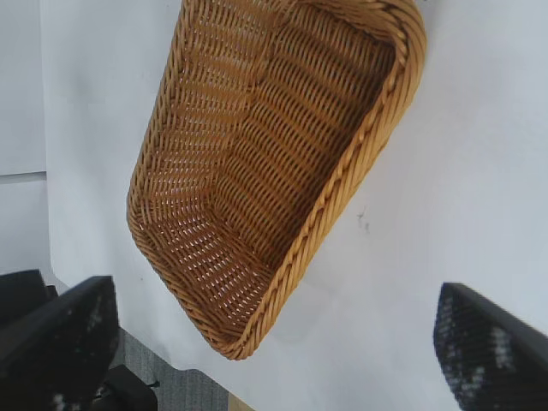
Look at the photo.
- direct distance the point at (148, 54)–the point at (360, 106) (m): 0.27
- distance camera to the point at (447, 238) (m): 0.30
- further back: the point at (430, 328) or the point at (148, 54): point at (148, 54)
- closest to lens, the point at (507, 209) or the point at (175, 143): point at (507, 209)
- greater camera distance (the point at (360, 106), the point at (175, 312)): point at (175, 312)
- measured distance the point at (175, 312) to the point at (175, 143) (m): 0.22
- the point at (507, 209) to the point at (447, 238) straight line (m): 0.04
